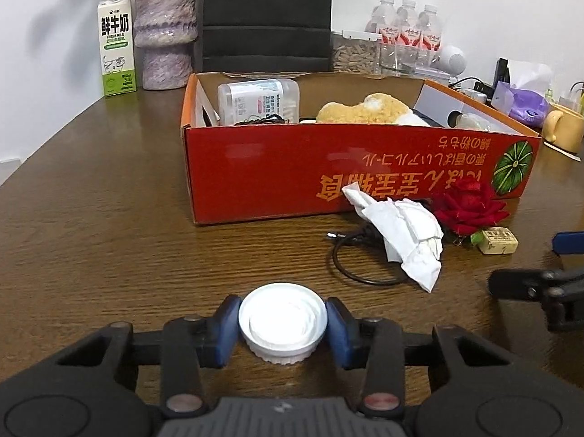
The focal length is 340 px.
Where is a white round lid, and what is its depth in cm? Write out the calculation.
Position in the image: (282, 321)
Endpoints: (239, 312), (324, 333)
Size in the image = √((324 - 239)² + (333 - 312)²) = 88 px
True size ≈ 3.8 cm
Distance from the camera = focal length × true size / size in the image = 340 × 3.8 / 88 = 14.7 cm
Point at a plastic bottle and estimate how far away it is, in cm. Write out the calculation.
Position in the image: (256, 100)
Endpoints: (218, 103), (299, 100)
Size in the image = √((299 - 218)² + (103 - 100)²) = 81 px
True size ≈ 8.8 cm
Distance from the camera = focal length × true size / size in the image = 340 × 8.8 / 81 = 36.9 cm
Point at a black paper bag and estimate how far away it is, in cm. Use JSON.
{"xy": [266, 3], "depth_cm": 56.2}
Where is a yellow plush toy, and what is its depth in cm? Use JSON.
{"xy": [360, 108], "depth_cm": 31.1}
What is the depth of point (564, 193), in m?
0.322
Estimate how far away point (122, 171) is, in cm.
31.2
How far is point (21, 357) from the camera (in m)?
0.131
